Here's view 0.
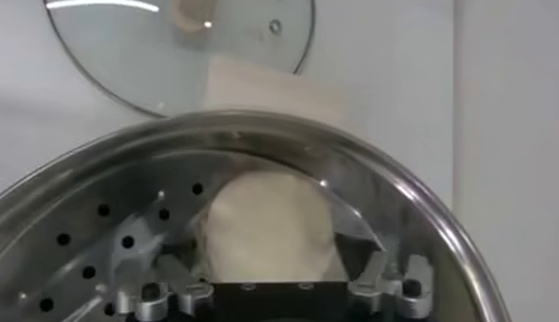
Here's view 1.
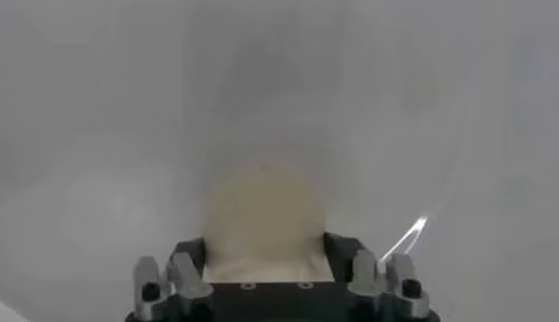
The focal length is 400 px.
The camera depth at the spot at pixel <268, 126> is 23.3 cm.
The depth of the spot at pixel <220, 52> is 21.7 cm.
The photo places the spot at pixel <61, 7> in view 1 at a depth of 18.5 cm.
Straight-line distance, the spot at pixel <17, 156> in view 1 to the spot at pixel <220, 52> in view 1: 11.8 cm.
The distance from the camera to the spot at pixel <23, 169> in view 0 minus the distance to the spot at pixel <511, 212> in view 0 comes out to -12.4 cm.
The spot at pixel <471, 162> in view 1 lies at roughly 29.5 cm from the camera.
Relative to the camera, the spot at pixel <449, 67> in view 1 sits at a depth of 26.2 cm.
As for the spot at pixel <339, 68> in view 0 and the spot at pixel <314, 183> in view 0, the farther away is the spot at pixel <339, 68> in view 0.
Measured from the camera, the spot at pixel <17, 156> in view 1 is 18.7 cm away.
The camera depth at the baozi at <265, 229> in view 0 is 23.4 cm.
